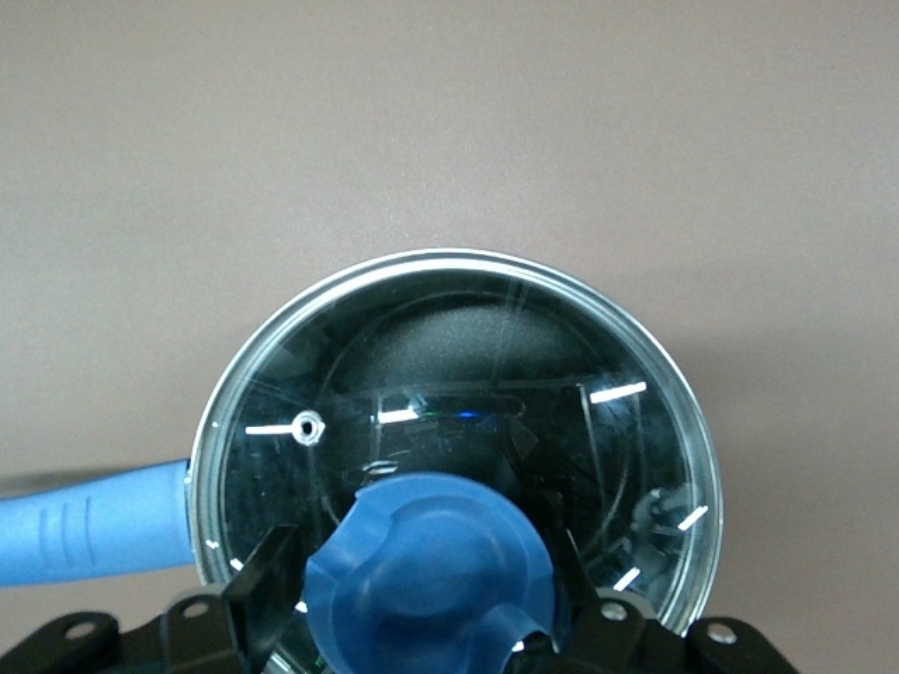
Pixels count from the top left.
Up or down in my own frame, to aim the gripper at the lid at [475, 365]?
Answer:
You'd move up.
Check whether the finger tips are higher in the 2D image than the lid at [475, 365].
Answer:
No.
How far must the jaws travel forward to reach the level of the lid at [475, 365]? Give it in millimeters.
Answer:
36 mm or so.
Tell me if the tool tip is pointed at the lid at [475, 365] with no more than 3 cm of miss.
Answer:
No.
